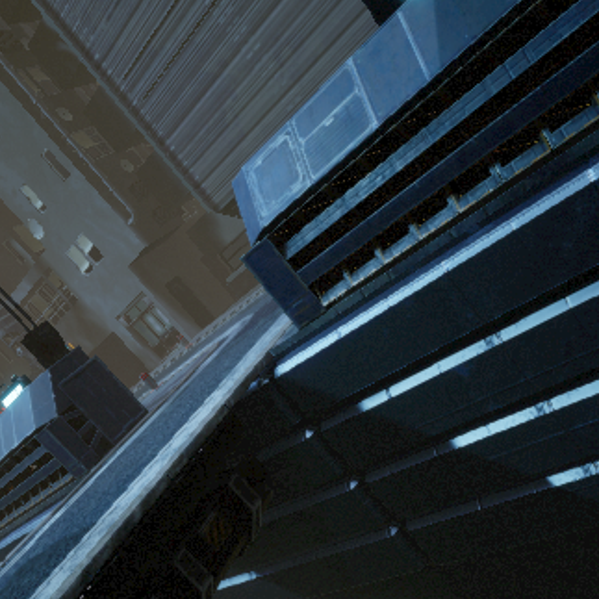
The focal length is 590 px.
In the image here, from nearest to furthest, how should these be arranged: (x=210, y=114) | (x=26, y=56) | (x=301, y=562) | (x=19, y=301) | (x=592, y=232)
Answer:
(x=592, y=232) < (x=301, y=562) < (x=210, y=114) < (x=26, y=56) < (x=19, y=301)

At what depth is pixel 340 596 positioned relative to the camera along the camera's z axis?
30.7ft

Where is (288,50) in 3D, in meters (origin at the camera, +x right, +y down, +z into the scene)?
(-0.31, -6.63, 17.11)

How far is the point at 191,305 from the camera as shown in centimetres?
2655

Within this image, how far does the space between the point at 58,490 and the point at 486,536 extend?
8.97 metres

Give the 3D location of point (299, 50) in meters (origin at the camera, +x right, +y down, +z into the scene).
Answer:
(0.00, -6.58, 16.98)

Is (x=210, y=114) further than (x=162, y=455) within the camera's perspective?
Yes

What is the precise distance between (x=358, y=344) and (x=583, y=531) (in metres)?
3.61

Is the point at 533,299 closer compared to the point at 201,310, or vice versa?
the point at 533,299

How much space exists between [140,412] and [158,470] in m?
6.30

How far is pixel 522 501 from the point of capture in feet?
22.5

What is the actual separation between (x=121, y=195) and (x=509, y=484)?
20.1 metres

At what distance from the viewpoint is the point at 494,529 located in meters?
7.20

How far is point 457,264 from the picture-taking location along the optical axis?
5.95 meters

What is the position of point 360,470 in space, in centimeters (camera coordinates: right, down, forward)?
(86, 241, 806)

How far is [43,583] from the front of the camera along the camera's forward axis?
554 centimetres

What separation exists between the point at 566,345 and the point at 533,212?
1.39m

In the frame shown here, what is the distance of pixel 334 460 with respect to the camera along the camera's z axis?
7.83m

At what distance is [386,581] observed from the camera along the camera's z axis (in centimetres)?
875

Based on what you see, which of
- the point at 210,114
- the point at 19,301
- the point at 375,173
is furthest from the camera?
the point at 19,301

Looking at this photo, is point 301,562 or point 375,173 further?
point 301,562

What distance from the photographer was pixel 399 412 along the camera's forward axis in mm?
6990

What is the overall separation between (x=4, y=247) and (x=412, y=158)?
28271 mm
